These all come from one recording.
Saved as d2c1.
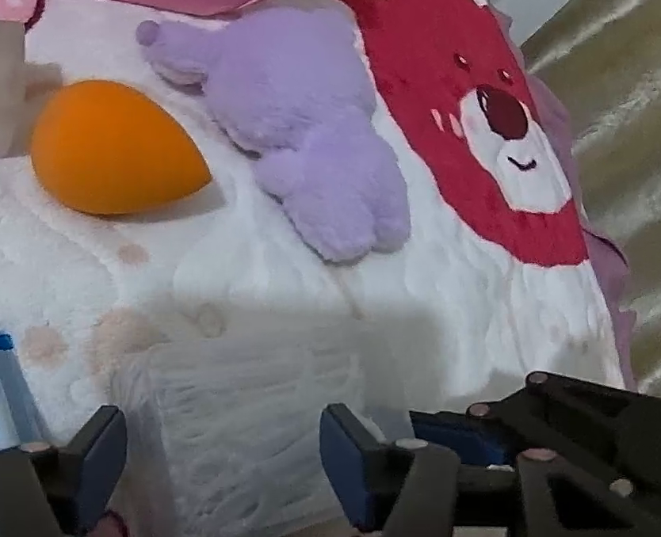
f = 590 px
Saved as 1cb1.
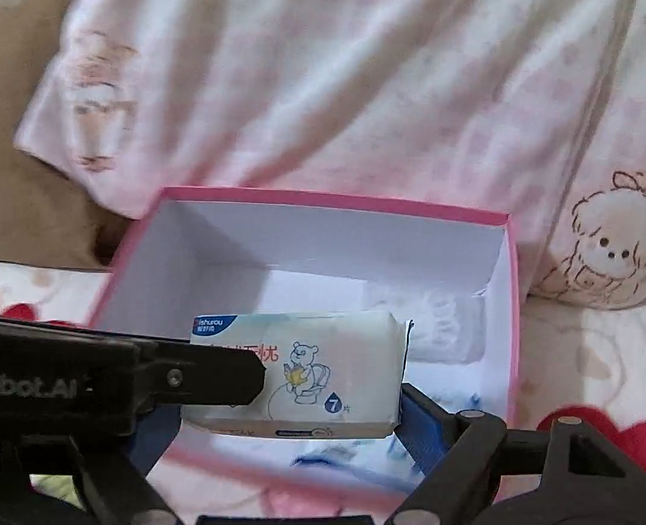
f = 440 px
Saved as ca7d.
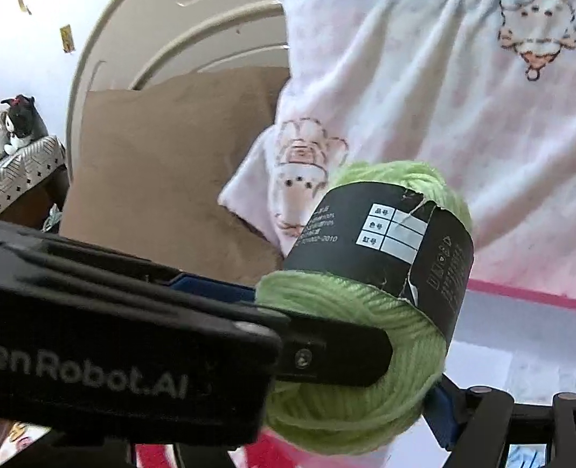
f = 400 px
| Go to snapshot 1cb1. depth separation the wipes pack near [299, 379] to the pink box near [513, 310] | 13.1 cm |
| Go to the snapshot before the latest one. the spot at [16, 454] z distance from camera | 6.2 cm |
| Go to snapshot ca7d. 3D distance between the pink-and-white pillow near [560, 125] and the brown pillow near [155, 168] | 53.5 cm |
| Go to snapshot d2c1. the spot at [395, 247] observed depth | 23.3 cm |
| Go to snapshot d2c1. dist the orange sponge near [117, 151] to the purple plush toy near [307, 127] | 7.2 cm |
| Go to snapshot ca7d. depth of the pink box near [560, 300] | 30.1 cm |
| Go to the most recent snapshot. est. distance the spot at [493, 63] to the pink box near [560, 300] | 22.8 cm |
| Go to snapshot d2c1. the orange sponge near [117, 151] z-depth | 15.0 cm |
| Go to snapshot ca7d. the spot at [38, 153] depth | 123.2 cm |
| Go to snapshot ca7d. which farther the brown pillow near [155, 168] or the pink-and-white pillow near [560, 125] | the brown pillow |
